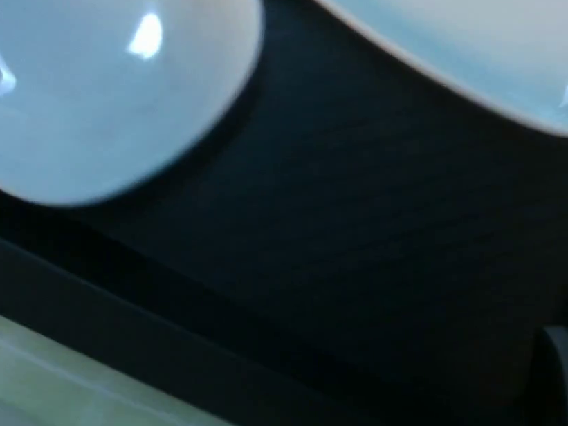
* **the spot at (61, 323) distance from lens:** 9 inches
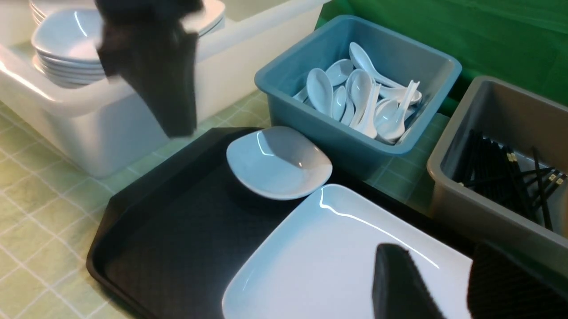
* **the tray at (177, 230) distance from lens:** 18 inches
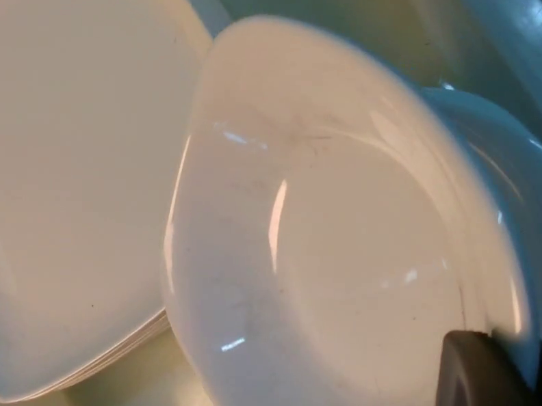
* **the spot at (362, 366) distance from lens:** 7 inches
